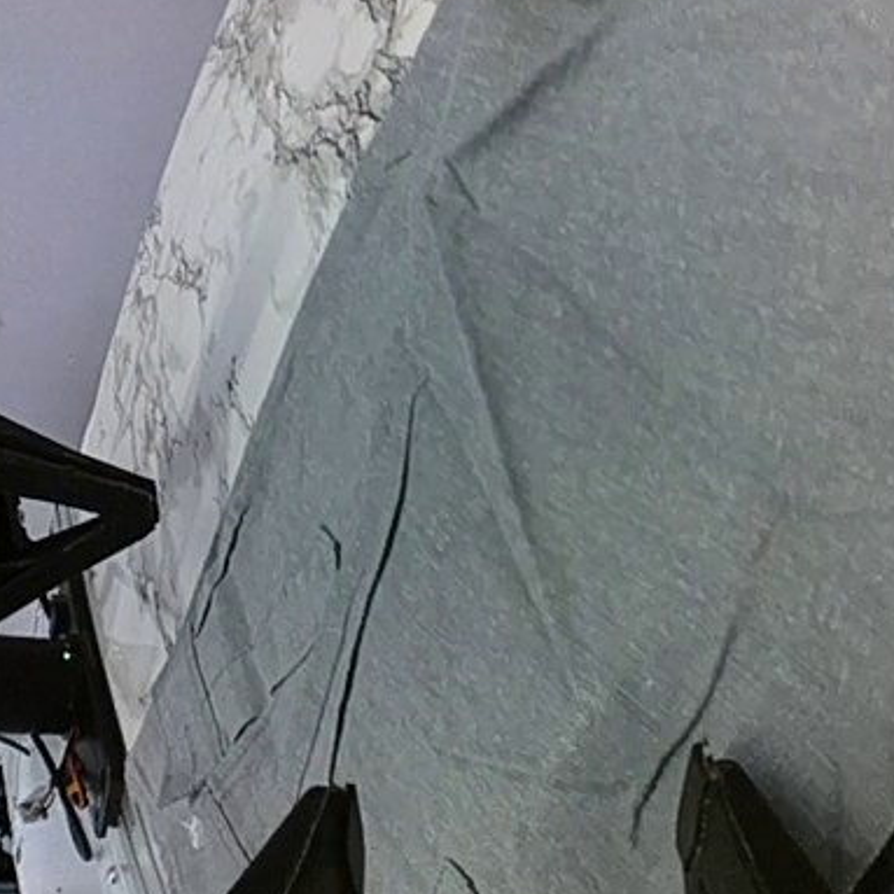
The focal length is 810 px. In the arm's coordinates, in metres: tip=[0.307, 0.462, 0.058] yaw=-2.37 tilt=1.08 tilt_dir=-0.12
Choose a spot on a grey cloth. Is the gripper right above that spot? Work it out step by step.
Grey cloth: at (694, 409)
Where the gripper would land: (670, 785)
Gap right in the picture ≈ 0.010 m
Gap up in the picture ≈ 0.060 m
Picture right, in the arm's axes = (cos(yaw), sin(yaw)) = (cos(-2.37), sin(-2.37)) = (-0.717, -0.697)
Picture up, in the arm's axes = (-sin(yaw), cos(yaw)) = (0.697, -0.717)
Move = gap right * picture right + gap up * picture up = 0.010 * (-0.717, -0.697) + 0.060 * (0.697, -0.717) = (0.035, -0.050) m
New position = tip + move = (0.307, 0.462) + (0.035, -0.050) = (0.342, 0.412) m
Length of the move = sqrt(0.035^2 + (-0.050)^2) = 0.061 m
Lined up (within 0.02 m)? 0.061 >= 0.02, so no
